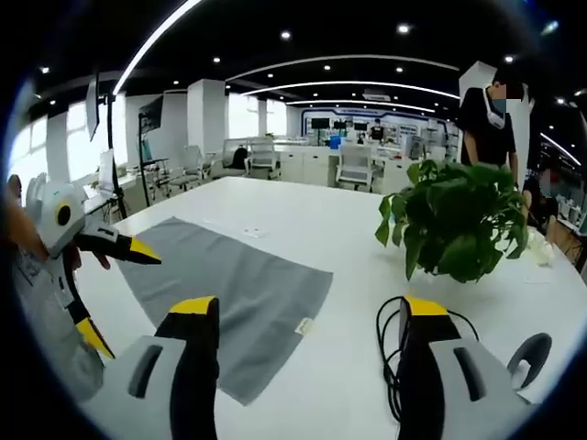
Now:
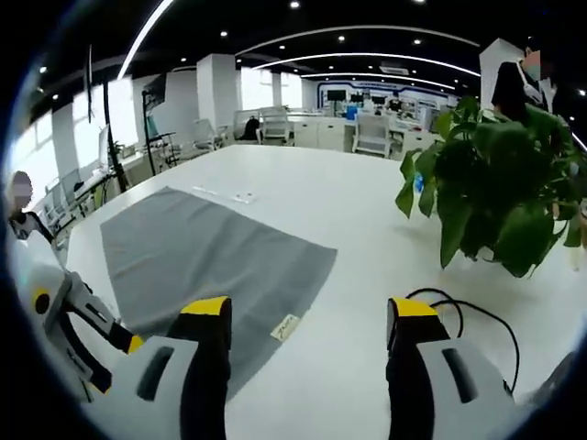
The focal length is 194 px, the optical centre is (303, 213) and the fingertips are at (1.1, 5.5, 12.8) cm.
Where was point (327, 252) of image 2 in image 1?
[325, 275]
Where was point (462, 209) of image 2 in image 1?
[418, 241]
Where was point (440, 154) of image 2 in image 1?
[408, 202]
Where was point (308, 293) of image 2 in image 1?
[315, 304]
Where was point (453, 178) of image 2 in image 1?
[417, 217]
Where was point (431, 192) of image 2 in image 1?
[400, 228]
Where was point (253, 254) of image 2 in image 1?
[268, 279]
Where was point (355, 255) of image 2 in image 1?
[346, 276]
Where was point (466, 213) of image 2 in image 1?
[420, 243]
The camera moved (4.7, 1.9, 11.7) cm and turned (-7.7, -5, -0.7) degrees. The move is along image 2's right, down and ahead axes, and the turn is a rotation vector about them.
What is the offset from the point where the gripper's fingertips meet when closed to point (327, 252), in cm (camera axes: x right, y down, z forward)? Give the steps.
Match in image 1: (325, 275)
Lens distortion: small
With the camera's turn undone = (325, 275) rotated by (7.7, 5, 0.7) degrees = (341, 248)
Parallax in x = 341 − 327 = 14 px
Pixels from centre = 341 − 303 = 38 px
Depth = (focal length × move right − pixels from centre × move ahead) / parallax = (194 × 4.7 − 38 × 11.7) / 14 = (911.8 − 444.6) / 14 = 467.2 / 14 = 33.4 cm
Right of the camera = (x − centre x) × depth / focal length = (327 − 303) × 33.4 / 194 = 4.1 cm
Down from the camera = (y − centre y) × depth / focal length = (252 − 213) × 33.4 / 194 = 6.7 cm
From the fingertips = (right, down, depth) − fingertips = (4.1, 6.7, 33.4) − (1.1, 5.5, 12.8) = (3.0, 1.2, 20.6) cm
Between the fingers? no
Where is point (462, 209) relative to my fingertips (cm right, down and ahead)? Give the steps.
Match in image 1: (418, 241)
Lens distortion: too large to triangulate
Estimated depth ≈ 17.3 cm
Right of the camera ≈ 18.8 cm
Down from the camera ≈ -0.5 cm
From the fingertips = (right, down, depth) − fingertips = (18.8, -0.5, 17.3) − (1.1, 5.5, 12.8) = (17.7, -6.0, 4.5) cm
Between the fingers? no
